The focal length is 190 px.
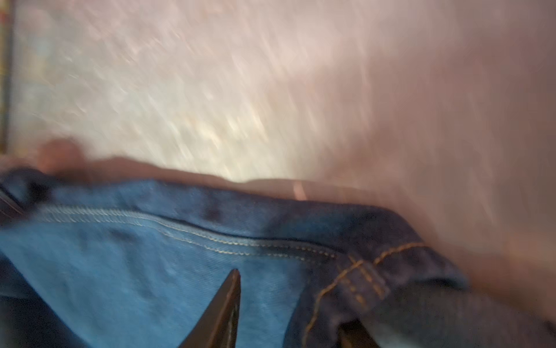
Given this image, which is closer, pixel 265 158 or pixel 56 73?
pixel 265 158

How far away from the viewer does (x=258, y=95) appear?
0.424 ft

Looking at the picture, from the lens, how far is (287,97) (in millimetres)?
121

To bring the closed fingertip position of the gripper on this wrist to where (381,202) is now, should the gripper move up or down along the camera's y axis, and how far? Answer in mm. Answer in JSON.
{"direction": "up", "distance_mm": 35}

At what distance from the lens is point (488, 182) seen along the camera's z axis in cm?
8.5

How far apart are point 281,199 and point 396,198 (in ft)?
0.202

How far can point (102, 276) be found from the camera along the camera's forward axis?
5.91 inches

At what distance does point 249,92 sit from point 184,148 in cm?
6.7

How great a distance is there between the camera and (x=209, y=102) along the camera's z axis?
0.145 m

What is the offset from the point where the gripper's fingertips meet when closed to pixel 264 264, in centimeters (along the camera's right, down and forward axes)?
(-0.6, 0.1, 1.9)

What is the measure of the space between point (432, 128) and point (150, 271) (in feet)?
0.628

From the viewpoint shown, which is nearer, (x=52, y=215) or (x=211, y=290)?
(x=211, y=290)

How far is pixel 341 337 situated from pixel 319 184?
0.067 m

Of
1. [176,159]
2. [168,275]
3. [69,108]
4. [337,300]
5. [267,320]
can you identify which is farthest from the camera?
[69,108]

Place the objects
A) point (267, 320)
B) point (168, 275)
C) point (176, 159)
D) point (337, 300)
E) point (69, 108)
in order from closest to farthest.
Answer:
point (337, 300) → point (267, 320) → point (168, 275) → point (176, 159) → point (69, 108)

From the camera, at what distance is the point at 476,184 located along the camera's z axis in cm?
8.6

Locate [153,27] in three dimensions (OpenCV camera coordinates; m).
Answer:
(-0.105, -0.116, 0.169)

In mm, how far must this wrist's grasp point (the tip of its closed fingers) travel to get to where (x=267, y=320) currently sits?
36

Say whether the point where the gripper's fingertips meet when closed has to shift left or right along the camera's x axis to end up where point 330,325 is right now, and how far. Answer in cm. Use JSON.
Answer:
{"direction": "right", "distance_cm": 1.9}

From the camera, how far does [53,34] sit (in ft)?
0.790

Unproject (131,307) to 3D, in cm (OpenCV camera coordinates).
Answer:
(-10.5, 9.4, 14.3)

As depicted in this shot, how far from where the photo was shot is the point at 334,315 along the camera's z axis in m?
0.067

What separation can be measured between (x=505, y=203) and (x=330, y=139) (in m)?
0.078

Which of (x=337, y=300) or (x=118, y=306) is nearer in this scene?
(x=337, y=300)

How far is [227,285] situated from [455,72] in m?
0.135

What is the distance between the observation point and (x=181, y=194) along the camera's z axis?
0.472ft

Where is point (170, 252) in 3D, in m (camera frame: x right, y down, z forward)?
(-0.073, 0.054, 0.137)
